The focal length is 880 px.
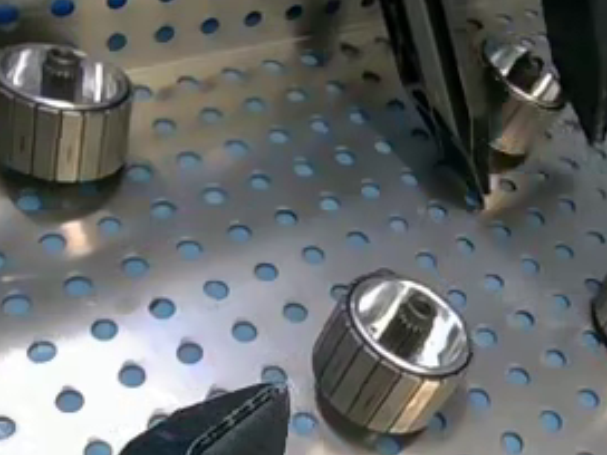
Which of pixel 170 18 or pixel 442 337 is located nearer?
pixel 442 337

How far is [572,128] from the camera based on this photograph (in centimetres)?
31.2

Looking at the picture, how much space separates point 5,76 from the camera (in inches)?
9.28

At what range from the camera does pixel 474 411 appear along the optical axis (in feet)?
0.735

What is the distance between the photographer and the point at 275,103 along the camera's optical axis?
0.286 m

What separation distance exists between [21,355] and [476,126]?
0.465 ft

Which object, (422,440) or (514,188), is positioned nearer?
(422,440)

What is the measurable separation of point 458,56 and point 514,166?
0.050 metres

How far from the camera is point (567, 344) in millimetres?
245

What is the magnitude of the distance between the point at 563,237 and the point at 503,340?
5.1cm

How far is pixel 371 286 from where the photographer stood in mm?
214

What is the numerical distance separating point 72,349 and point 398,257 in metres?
0.092

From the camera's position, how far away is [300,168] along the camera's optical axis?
0.892 feet

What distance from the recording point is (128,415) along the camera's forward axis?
0.207 m

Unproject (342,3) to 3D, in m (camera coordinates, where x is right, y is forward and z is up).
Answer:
(0.014, 0.306, 0.075)

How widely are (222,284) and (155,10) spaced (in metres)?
0.087

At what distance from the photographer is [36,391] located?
0.207 m

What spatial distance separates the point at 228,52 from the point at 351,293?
0.116 metres

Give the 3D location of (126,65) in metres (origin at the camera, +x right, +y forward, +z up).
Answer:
(-0.052, 0.280, 0.048)

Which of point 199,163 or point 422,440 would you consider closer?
point 422,440

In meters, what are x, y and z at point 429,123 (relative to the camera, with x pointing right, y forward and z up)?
(0.040, 0.278, 0.033)
